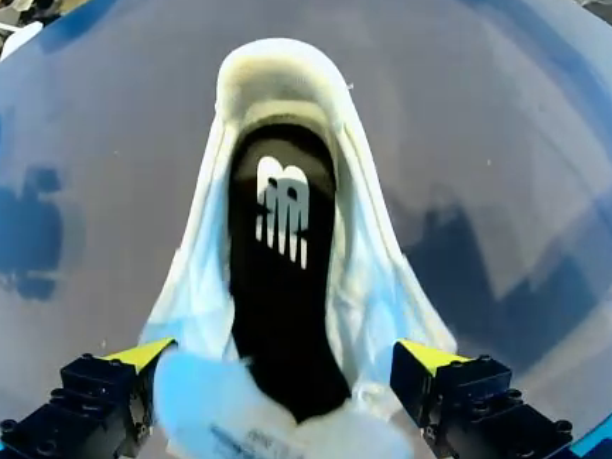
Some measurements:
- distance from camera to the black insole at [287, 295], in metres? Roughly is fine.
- Its depth is about 0.16 metres.
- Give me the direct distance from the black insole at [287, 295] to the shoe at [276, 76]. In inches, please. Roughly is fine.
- About 4 inches, straight-line.
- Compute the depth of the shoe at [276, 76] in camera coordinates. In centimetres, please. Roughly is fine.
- Approximately 10 centimetres.
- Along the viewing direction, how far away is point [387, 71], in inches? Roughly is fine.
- Approximately 8 inches.
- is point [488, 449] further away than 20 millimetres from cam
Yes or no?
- yes
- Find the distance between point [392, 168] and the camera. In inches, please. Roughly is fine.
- Somewhere near 8 inches.
